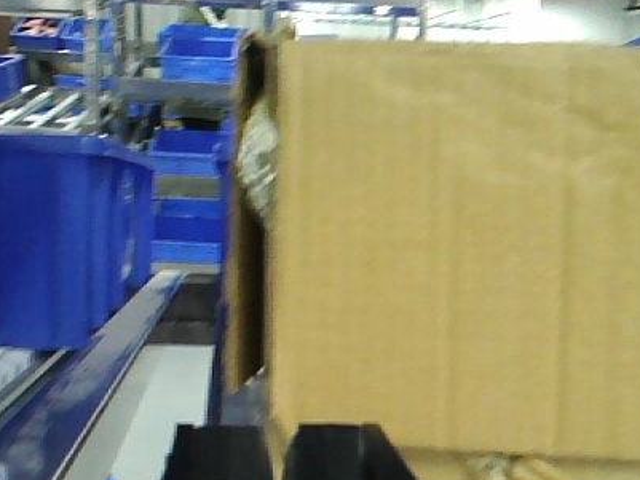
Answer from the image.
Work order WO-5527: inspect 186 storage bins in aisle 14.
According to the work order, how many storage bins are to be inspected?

The work order calls for 186 storage bins to be inspected.

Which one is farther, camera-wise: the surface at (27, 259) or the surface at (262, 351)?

surface at (27, 259)

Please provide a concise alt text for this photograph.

A large cardboard box stands in front of shelving that holds blue plastic bins.

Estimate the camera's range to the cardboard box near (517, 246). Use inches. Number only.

12.2

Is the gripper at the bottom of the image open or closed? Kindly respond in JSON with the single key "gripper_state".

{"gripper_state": "closed"}

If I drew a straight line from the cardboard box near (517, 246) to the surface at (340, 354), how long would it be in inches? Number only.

3.1

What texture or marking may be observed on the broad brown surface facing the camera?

The surface shows faint vertical creases and slight wrinkling near the top.

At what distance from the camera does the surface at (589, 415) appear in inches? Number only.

12.2

